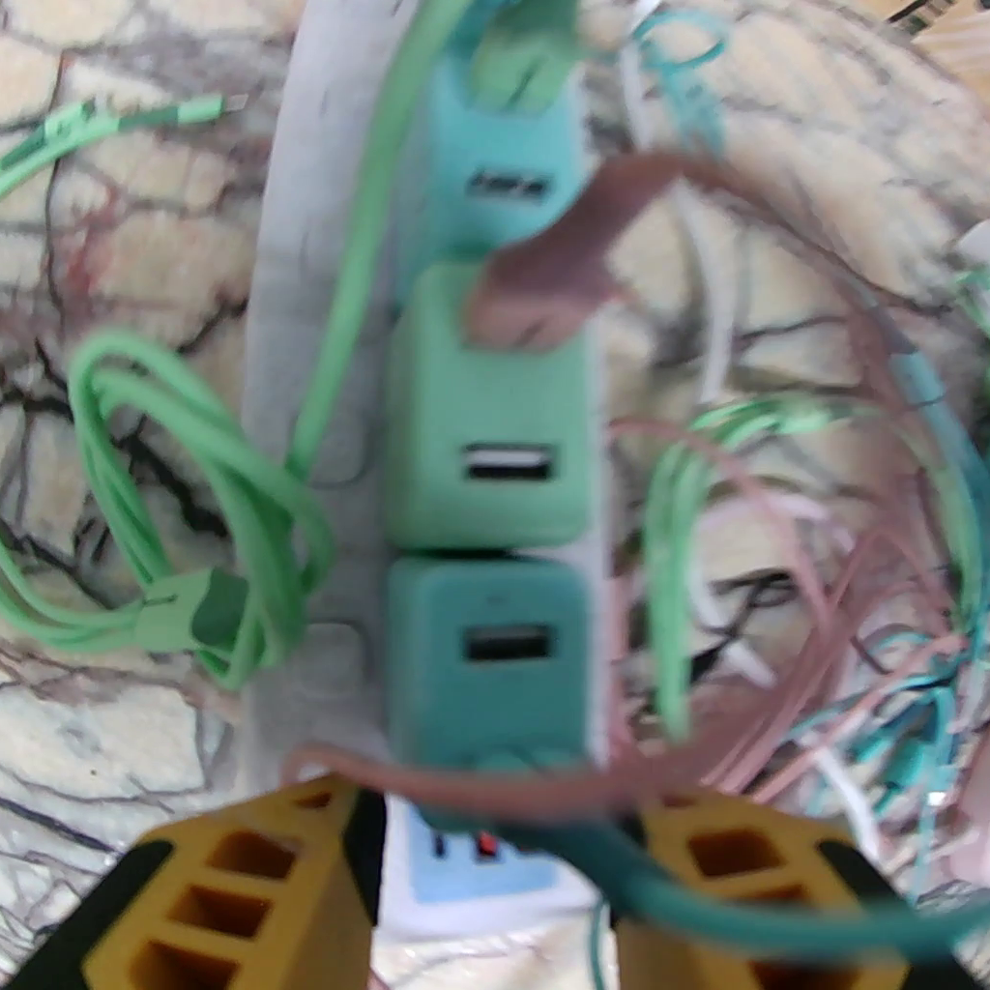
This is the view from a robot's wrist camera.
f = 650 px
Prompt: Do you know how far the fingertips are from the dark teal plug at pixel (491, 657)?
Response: The separation between the fingertips and the dark teal plug at pixel (491, 657) measures 2.2 cm.

